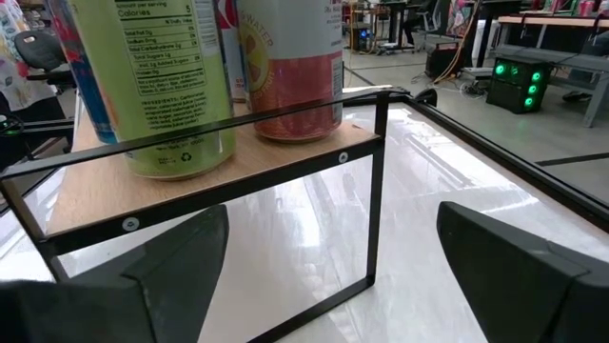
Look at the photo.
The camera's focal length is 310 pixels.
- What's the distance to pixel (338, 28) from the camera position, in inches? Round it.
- 7 inches
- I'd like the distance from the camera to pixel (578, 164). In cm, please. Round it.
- 227 centimeters
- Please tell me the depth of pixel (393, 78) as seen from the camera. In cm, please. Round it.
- 428 centimeters
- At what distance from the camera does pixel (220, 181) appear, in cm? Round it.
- 17 centimeters
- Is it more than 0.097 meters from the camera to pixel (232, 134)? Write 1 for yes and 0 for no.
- 1
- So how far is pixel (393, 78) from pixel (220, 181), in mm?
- 4497 millimeters
